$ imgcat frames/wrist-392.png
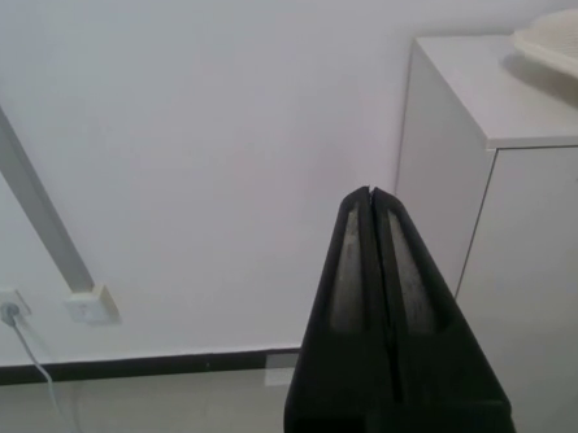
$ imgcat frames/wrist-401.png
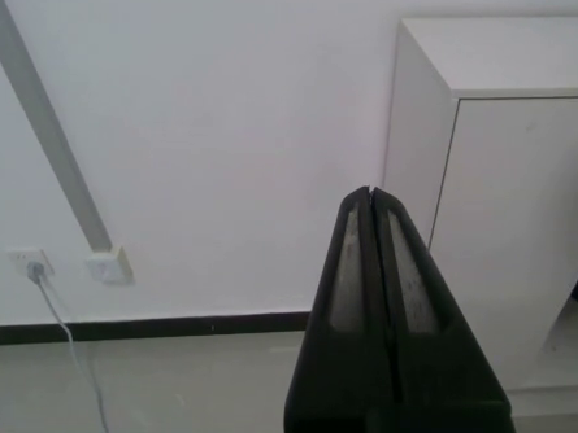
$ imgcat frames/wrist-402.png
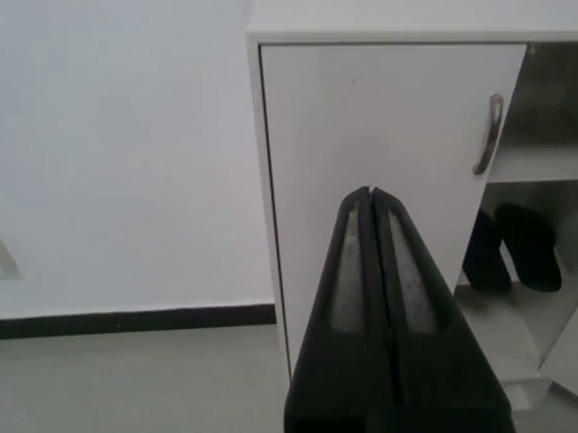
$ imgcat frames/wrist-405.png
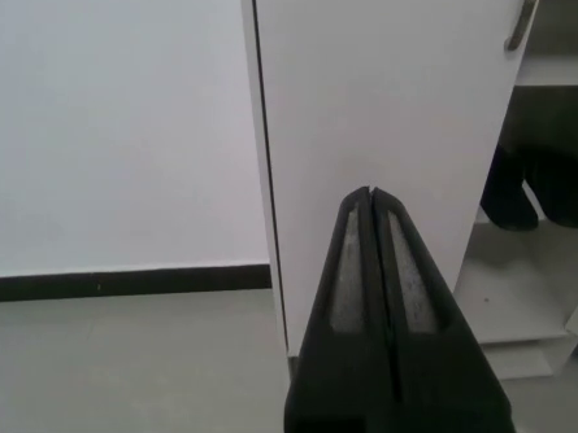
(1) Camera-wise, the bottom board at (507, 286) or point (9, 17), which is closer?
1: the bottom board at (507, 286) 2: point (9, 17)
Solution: 2: point (9, 17)
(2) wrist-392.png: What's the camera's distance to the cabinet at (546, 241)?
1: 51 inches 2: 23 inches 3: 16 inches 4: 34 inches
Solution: 3: 16 inches
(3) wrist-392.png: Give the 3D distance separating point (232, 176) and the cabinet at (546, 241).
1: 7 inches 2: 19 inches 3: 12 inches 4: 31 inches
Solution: 2: 19 inches
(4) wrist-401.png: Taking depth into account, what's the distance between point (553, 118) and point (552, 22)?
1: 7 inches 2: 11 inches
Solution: 2: 11 inches
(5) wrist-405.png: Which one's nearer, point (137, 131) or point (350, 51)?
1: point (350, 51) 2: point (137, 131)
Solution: 1: point (350, 51)
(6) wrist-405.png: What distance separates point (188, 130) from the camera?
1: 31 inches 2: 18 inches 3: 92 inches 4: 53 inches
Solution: 1: 31 inches
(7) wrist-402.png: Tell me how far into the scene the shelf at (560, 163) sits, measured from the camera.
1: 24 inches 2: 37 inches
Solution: 1: 24 inches
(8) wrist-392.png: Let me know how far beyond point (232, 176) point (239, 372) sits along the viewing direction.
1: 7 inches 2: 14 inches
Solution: 2: 14 inches
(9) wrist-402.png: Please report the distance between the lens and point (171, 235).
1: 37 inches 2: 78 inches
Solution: 1: 37 inches
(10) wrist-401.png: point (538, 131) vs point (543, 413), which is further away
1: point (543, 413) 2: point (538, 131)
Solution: 1: point (543, 413)
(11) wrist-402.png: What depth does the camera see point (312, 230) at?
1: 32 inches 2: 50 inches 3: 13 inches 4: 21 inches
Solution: 4: 21 inches
